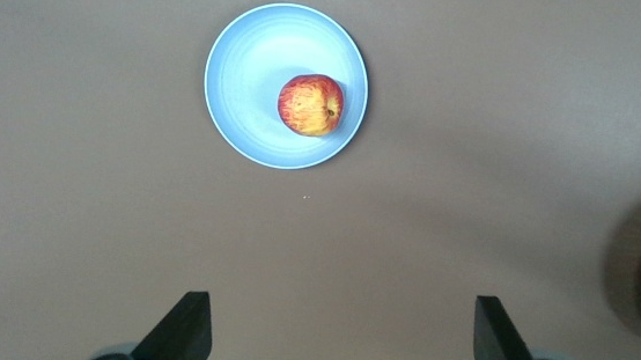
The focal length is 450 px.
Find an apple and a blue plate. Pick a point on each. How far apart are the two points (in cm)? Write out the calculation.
Apple: pixel (310, 101), depth ≈ 49.5 cm
Blue plate: pixel (273, 43), depth ≈ 54.9 cm
Gap across the image ≈ 9.4 cm
Depth gap = 54.9 − 49.5 = 5.4 cm
Distance = √(gap across the image² + depth gap²) = √(9.4² + 5.4²) = 10.8 cm
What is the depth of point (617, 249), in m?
0.597
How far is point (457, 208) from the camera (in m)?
0.593
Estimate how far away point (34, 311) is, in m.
0.647
